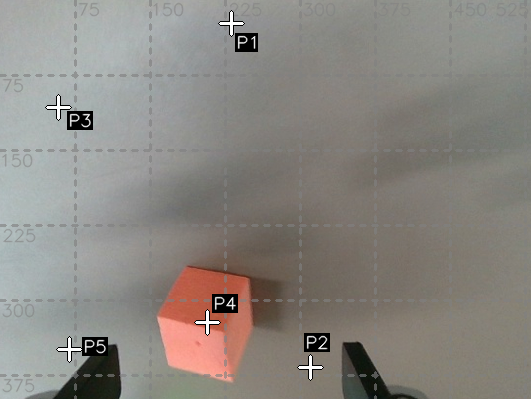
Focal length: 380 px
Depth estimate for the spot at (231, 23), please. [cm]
22.6 centimeters
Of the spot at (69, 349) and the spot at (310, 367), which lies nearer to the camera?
the spot at (310, 367)
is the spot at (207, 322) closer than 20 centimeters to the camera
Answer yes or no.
no
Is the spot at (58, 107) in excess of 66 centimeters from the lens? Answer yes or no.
no
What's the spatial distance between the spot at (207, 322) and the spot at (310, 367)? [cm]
14.1 centimeters
